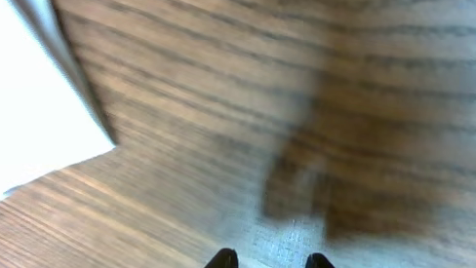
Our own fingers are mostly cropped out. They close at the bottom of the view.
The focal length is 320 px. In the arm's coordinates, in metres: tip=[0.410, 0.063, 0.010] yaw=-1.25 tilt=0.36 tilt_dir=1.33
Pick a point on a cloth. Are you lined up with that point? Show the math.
Cloth: at (32, 129)
Spot straight below the gripper: (282, 243)
Gap right in the picture ≈ -0.084 m
Gap up in the picture ≈ 0.038 m
Picture right, in the arm's axes = (cos(yaw), sin(yaw)) = (cos(-1.25), sin(-1.25)) = (0.315, -0.949)
Picture up, in the arm's axes = (-sin(yaw), cos(yaw)) = (0.949, 0.315)
Move = gap right · picture right + gap up · picture up = -0.084 · (0.315, -0.949) + 0.038 · (0.949, 0.315) = (0.010, 0.092) m
Goal = tip + move = (0.410, 0.063) + (0.010, 0.092) = (0.420, 0.155) m
Length of the move = √(0.010² + 0.092²) = 0.093 m
Lined up (within 0.02 m)? 0.093 ≥ 0.02, so no
